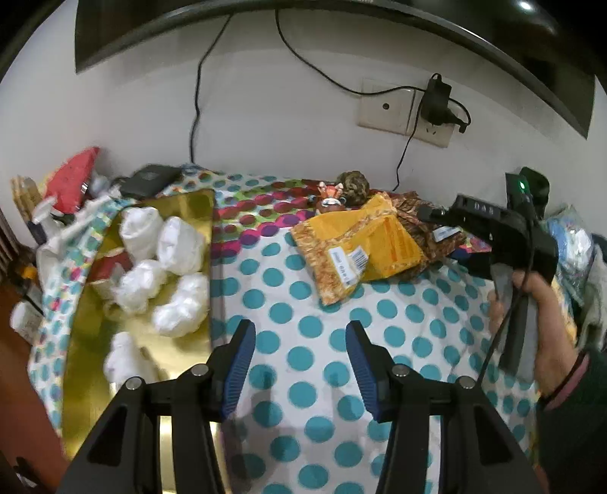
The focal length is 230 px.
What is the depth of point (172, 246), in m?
0.222
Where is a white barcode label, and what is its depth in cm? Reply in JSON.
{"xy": [338, 256], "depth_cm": 24.2}
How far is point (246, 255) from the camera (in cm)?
27.9
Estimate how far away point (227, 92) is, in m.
0.303
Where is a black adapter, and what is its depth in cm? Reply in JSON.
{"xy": [435, 110], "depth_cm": 23.6}
